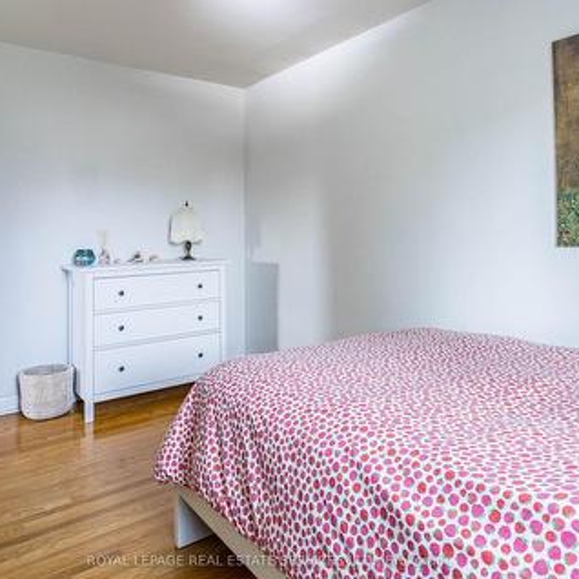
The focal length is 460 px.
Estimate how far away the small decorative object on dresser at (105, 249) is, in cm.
334.8
